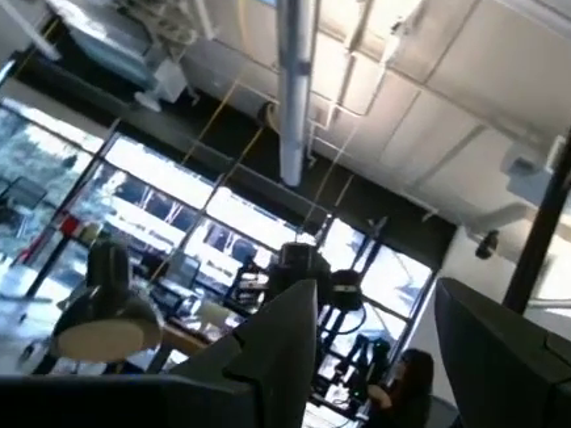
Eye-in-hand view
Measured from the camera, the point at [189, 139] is 5.05 metres away.
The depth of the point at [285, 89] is 3.42 metres.
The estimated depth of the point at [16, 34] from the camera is 4.77 metres.
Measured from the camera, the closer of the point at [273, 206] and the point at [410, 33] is the point at [410, 33].
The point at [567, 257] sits 3.85 metres from the camera.
